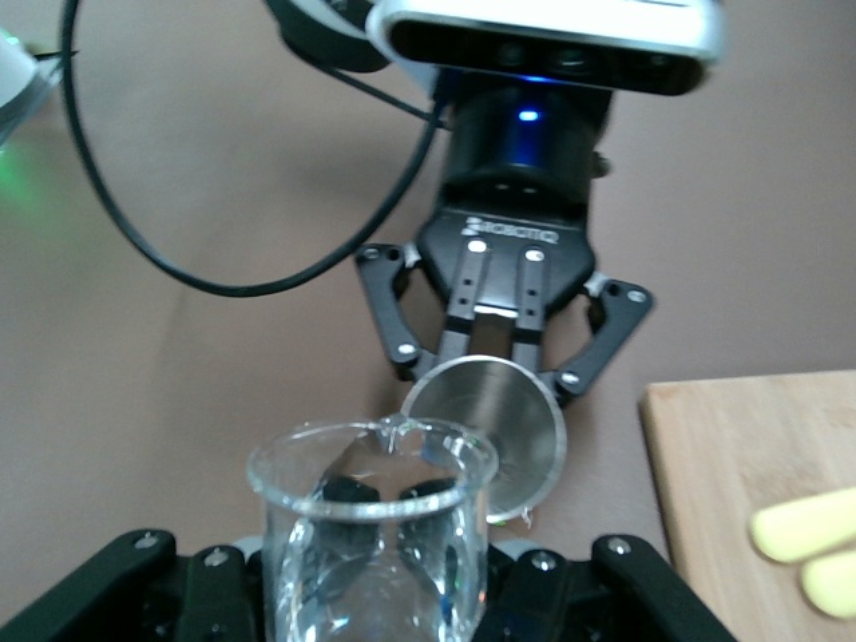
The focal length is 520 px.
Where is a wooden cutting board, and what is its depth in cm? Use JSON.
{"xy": [738, 447], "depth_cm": 25.9}
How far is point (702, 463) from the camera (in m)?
0.258
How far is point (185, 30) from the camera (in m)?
0.629
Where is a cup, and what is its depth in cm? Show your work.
Position in the image: (376, 541)
Opposite edges: (265, 528), (486, 528)
Size in pixels = 486 - 265 = 221 px
Real size ≈ 4.9 cm
Distance = focal length × real size / size in pixels = 520 × 4.9 / 221 = 11.5 cm
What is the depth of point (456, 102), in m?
0.231
